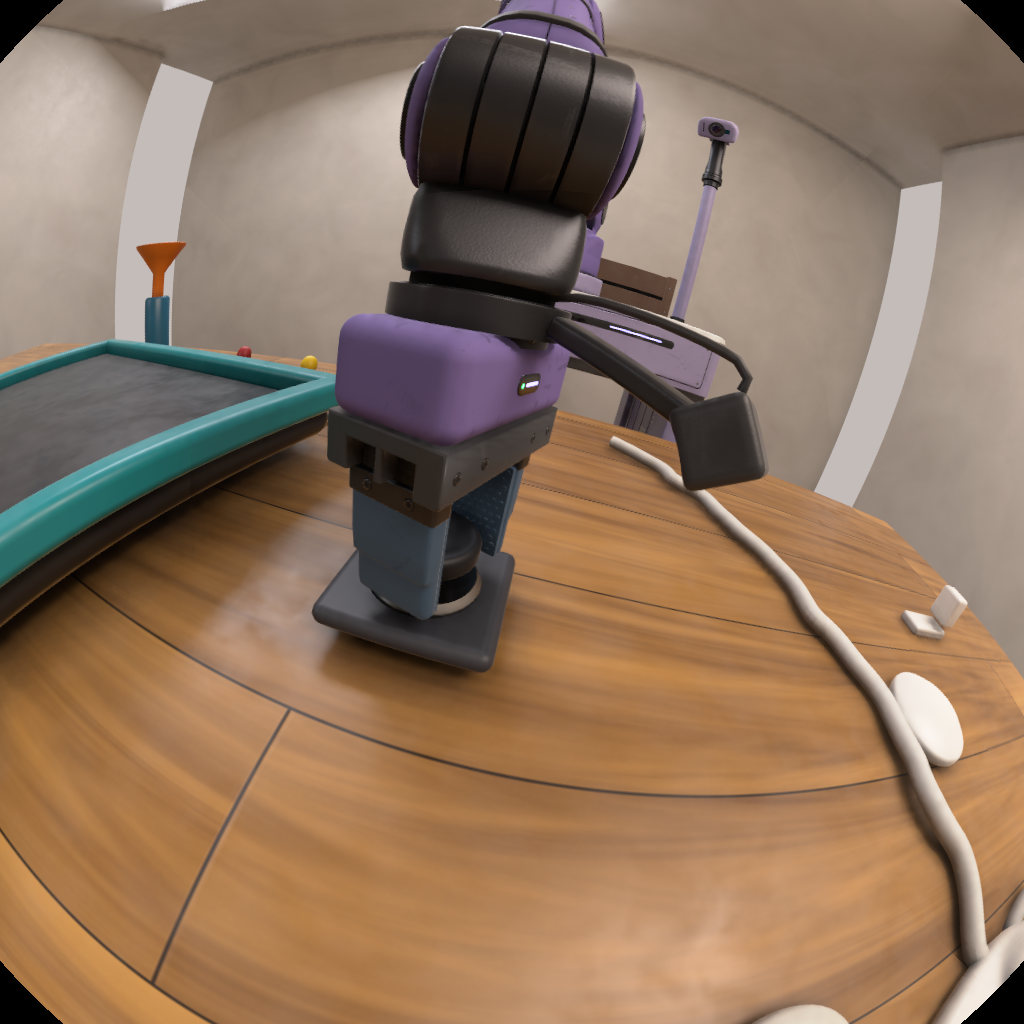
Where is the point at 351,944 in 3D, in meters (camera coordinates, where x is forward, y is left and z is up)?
(0.071, 0.051, -0.139)

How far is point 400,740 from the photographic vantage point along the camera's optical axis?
14.9cm

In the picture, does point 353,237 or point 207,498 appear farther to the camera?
point 353,237

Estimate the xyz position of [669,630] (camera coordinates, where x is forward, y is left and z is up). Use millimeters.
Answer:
(246, -102, -77)

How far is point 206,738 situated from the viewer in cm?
11.8

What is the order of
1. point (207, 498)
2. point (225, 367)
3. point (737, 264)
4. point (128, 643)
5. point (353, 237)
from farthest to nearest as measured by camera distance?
point (353, 237), point (737, 264), point (225, 367), point (207, 498), point (128, 643)

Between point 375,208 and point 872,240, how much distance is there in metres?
2.79

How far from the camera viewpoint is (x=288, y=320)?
2.01 m

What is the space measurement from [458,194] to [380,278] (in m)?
2.21

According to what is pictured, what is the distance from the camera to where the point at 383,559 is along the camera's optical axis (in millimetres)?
157

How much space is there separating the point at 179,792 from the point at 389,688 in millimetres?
108

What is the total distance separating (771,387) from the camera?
6.079 ft

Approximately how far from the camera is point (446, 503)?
0.13 m

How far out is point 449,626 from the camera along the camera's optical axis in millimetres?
183

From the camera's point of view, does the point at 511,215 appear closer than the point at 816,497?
Yes

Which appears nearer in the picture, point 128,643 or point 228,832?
point 228,832

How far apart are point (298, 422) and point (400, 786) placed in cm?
26.9

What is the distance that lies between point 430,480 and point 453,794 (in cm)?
12.0

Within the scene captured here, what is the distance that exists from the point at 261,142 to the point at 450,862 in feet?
10.30

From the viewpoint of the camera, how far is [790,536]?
433 mm

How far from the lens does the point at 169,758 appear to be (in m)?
0.10

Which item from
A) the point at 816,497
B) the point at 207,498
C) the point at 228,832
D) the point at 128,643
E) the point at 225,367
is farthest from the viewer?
the point at 816,497

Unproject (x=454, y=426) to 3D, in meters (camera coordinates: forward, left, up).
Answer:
(0.114, 0.016, 0.024)
